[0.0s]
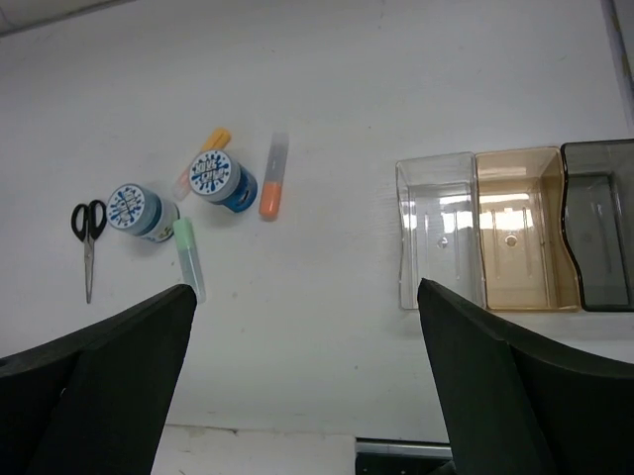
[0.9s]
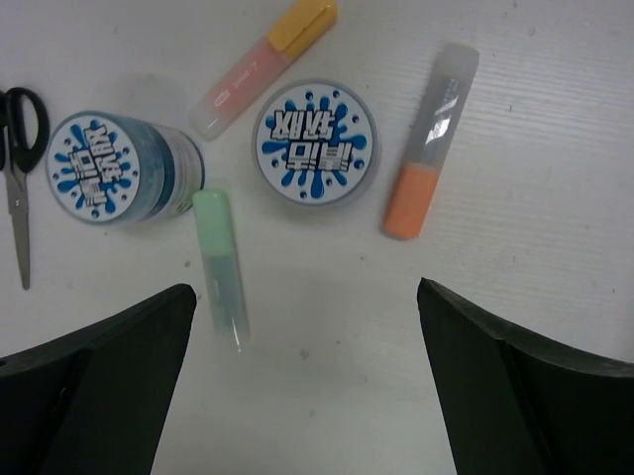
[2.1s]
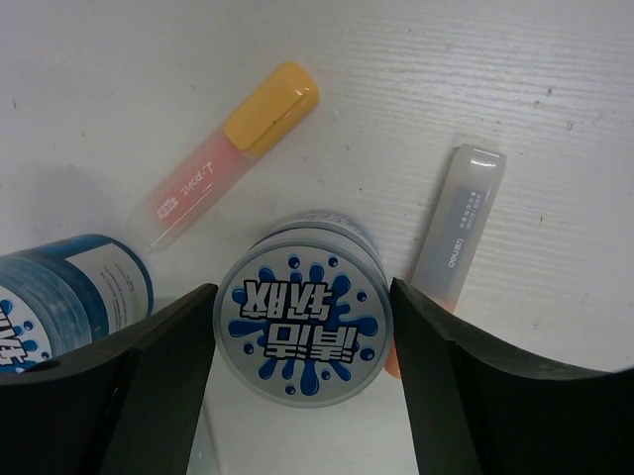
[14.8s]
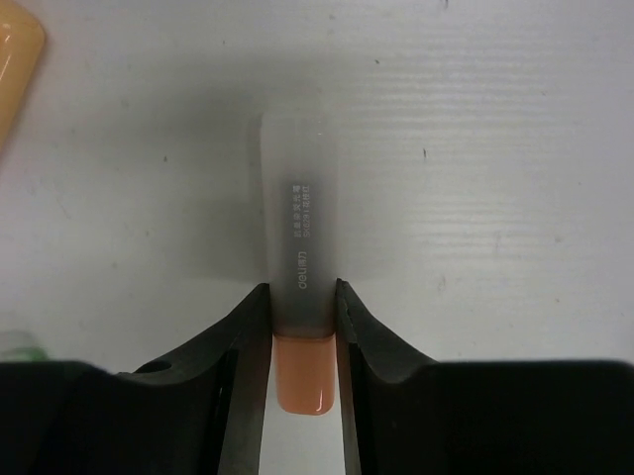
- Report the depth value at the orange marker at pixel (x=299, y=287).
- roughly 13.7cm
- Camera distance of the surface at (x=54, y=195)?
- roughly 14.0cm
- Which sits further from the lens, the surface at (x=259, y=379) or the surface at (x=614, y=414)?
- the surface at (x=259, y=379)
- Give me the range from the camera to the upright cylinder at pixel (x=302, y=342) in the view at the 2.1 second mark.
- roughly 13.6cm
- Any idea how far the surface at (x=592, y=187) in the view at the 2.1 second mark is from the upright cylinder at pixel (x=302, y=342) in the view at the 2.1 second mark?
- roughly 15.5cm
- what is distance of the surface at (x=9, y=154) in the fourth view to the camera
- roughly 13.2cm
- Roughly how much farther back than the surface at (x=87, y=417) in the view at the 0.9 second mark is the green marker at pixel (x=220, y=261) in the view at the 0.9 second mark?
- roughly 19.4cm
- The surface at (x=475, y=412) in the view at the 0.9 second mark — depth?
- roughly 9.7cm
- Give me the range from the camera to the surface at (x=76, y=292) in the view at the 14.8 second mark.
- roughly 15.9cm
